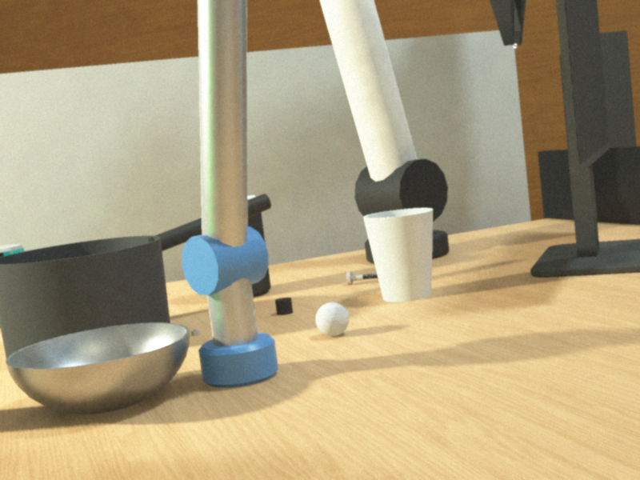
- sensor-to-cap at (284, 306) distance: 111 cm
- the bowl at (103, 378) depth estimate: 73 cm
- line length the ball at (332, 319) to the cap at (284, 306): 18 cm
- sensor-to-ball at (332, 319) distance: 95 cm
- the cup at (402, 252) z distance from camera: 109 cm
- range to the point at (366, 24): 137 cm
